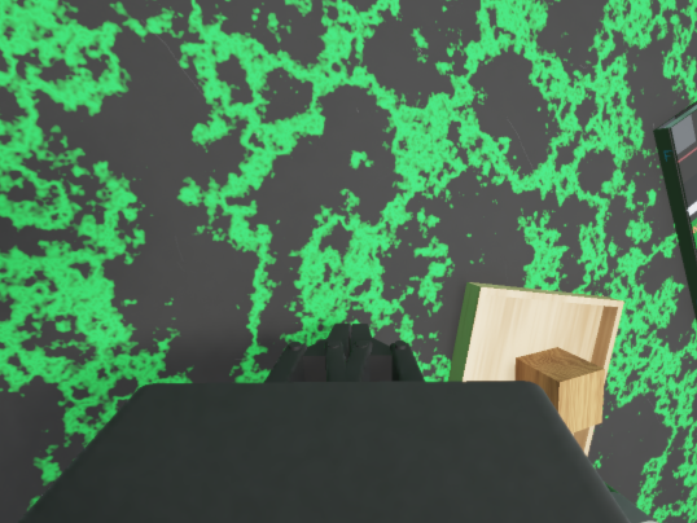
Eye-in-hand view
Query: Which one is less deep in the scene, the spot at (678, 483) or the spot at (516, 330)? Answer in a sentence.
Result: Of the two, the spot at (678, 483) and the spot at (516, 330), the one nearest the camera is the spot at (516, 330).
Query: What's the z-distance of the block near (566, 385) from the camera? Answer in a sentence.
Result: Measured from the camera, the block near (566, 385) is 19.7 cm away.
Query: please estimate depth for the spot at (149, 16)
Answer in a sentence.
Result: Along the camera's viewing axis, the spot at (149, 16) is 14.7 cm out.
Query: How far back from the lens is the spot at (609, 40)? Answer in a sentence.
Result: From where the picture was taken, the spot at (609, 40) is about 21.3 cm away.
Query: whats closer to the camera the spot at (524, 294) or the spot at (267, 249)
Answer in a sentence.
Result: Between the spot at (267, 249) and the spot at (524, 294), the nearer to the camera turns out to be the spot at (267, 249).
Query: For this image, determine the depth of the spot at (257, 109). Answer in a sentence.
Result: The spot at (257, 109) sits 16.3 cm from the camera.
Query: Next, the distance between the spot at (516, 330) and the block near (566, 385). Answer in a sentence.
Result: The Euclidean distance from the spot at (516, 330) to the block near (566, 385) measures 3.8 cm.
